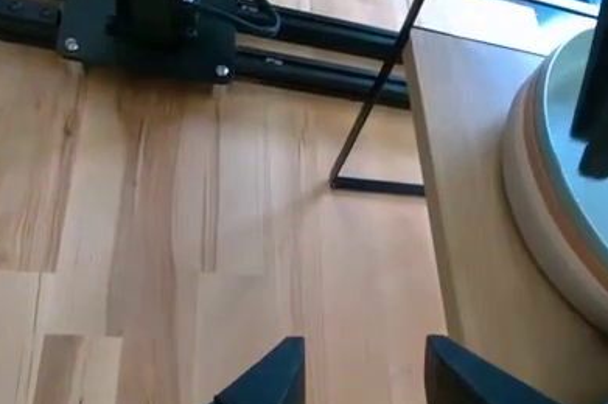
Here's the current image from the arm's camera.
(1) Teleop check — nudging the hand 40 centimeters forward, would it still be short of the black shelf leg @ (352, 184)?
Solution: no
